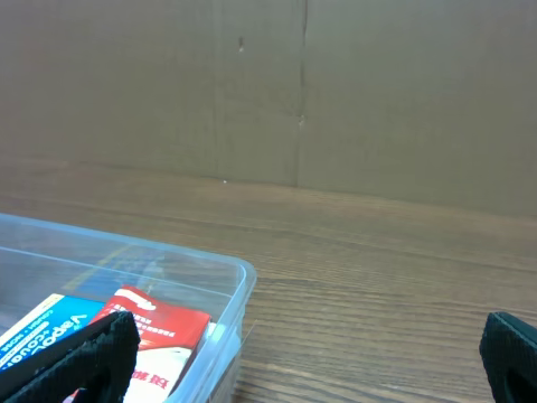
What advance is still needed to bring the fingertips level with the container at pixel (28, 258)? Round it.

approximately 20cm

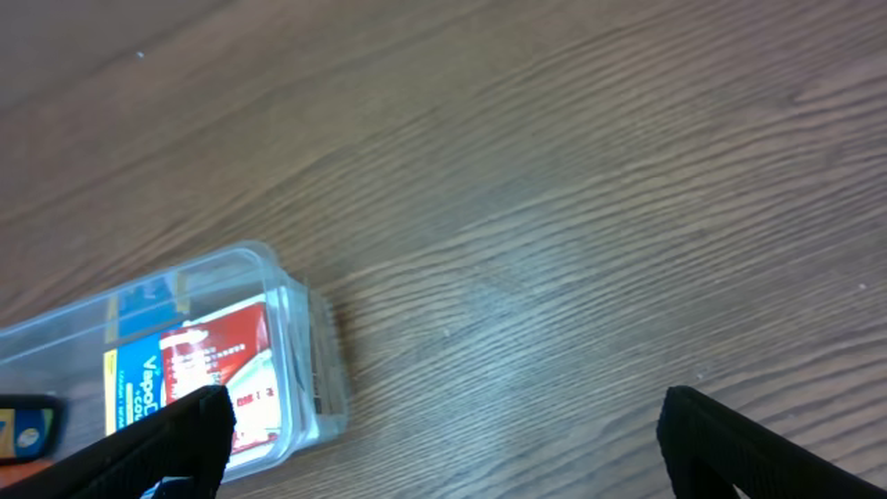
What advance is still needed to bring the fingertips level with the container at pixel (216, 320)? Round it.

approximately 18cm

